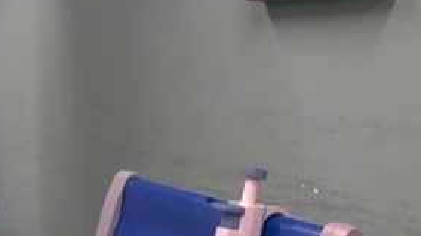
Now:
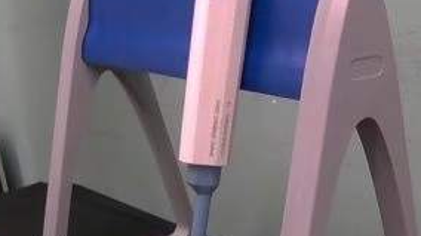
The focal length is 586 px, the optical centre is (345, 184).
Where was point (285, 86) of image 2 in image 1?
out of view
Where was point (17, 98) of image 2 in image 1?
[35, 219]
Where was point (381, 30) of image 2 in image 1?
out of view
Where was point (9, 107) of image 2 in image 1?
[26, 227]
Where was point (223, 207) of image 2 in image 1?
out of view
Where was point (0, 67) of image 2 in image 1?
[23, 189]
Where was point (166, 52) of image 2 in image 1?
out of view
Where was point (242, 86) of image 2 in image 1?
out of view
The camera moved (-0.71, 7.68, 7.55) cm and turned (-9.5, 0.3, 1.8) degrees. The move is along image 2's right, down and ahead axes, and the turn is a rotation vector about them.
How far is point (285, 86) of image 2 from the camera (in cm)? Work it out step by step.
In image 1: out of view, so can't triangulate
Depth by eye ≈ 33.0 cm
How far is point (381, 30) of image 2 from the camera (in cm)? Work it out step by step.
In image 1: out of view, so can't triangulate
Depth by eye ≈ 31.7 cm
